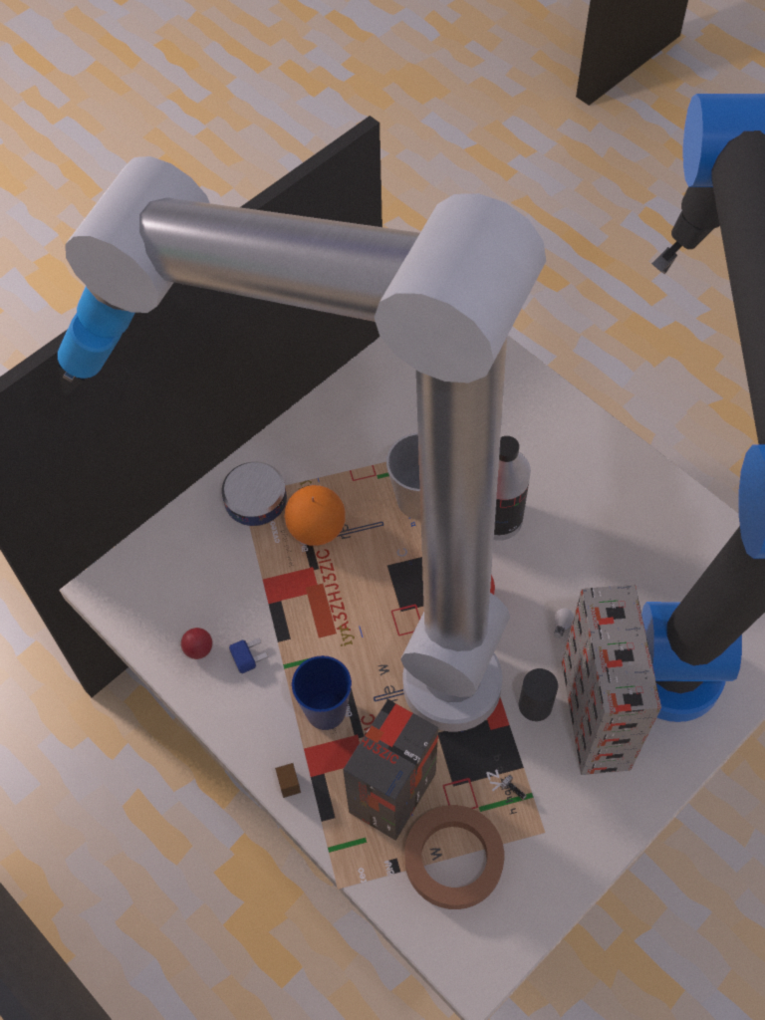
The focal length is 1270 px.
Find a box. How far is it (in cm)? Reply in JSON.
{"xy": [391, 769], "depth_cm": 136.3}
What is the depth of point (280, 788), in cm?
148.9
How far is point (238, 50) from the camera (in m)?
3.086
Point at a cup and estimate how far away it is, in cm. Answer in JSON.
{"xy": [322, 690], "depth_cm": 157.1}
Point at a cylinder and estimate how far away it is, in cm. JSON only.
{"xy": [538, 694], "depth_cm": 150.4}
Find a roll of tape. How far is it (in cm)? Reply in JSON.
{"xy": [469, 824], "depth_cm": 147.3}
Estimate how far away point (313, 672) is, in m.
1.530
